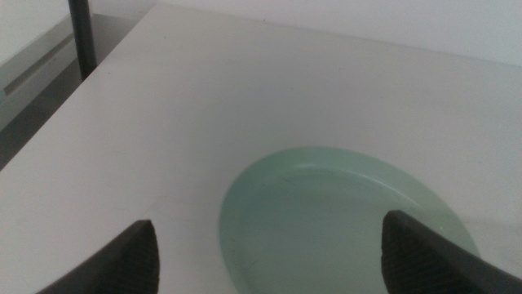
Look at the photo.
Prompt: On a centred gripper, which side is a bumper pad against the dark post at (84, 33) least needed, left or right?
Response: right

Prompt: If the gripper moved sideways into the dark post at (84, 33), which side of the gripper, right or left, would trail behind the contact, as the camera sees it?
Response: right

